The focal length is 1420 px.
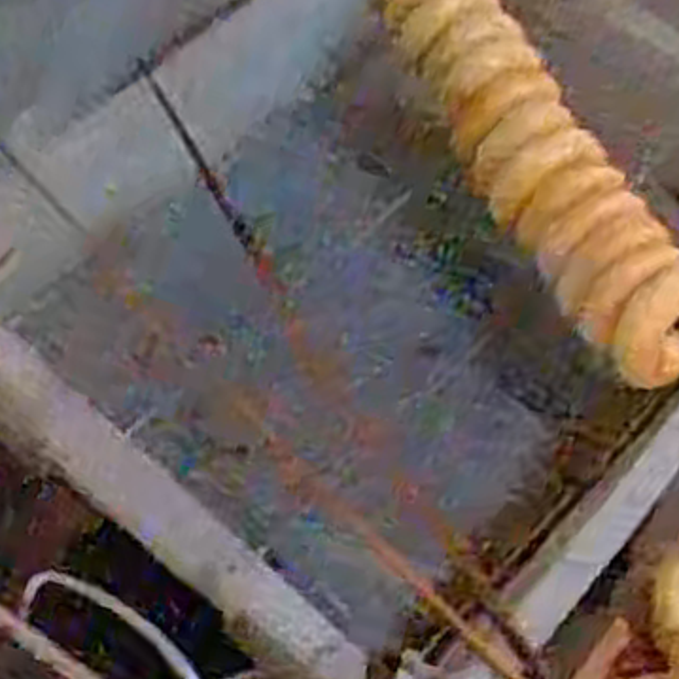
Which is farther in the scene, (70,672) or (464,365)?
(464,365)

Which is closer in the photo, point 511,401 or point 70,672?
point 70,672

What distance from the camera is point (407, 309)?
1092 millimetres

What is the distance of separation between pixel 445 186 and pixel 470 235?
0.149 ft

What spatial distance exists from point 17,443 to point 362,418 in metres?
0.278

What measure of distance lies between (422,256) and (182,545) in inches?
12.24

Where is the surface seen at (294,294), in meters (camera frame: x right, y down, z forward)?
(-0.035, -0.034, 1.104)

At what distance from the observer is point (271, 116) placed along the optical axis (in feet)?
3.751

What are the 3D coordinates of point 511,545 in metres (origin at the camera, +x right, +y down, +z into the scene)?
(0.127, 0.153, 1.060)

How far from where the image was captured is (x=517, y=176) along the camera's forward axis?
113.8 cm

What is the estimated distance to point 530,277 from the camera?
1093mm

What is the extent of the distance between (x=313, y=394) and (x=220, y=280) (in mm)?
116

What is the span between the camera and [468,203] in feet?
3.717

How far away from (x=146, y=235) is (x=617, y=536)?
423 millimetres

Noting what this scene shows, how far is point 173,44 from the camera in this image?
1122mm

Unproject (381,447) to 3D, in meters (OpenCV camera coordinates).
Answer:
(0.031, 0.082, 1.077)

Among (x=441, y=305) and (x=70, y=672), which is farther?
(x=441, y=305)

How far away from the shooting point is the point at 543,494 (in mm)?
1077

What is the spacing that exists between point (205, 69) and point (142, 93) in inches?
2.33

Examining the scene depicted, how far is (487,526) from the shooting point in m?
1.068

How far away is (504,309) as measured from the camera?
1.093 m
